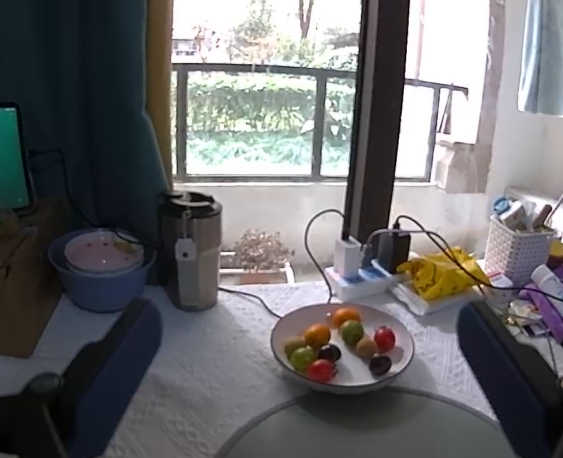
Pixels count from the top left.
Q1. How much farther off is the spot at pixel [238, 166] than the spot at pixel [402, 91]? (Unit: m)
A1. 1.481 meters more distance.

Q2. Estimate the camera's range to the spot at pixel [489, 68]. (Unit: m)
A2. Maybe 1.912 meters.

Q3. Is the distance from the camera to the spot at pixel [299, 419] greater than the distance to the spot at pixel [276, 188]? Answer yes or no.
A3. No.

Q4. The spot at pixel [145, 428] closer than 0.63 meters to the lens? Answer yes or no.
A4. Yes.

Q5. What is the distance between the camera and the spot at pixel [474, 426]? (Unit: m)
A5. Close to 0.342 meters.

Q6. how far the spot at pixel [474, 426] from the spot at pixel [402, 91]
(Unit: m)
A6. Straight line: 0.537 meters.

